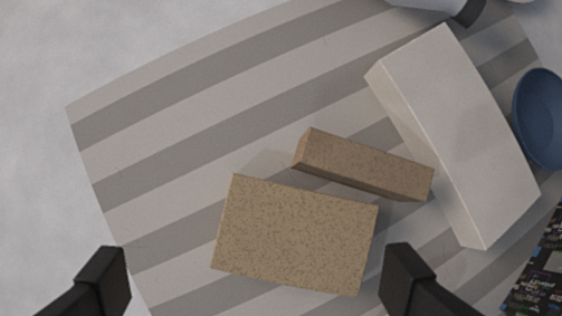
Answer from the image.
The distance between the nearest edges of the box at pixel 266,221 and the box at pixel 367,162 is 0.8 centimeters.
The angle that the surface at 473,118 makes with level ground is 0°.
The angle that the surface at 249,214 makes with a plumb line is 90°.
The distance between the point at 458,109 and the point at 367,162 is 7.7 centimeters.
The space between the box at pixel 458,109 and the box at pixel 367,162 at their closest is 1.2 centimeters.
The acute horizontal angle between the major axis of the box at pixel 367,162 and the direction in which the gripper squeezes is 19°.
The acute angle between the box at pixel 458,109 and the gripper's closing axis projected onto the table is 60°.
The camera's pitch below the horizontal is 82°.
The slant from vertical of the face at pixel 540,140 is 90°.
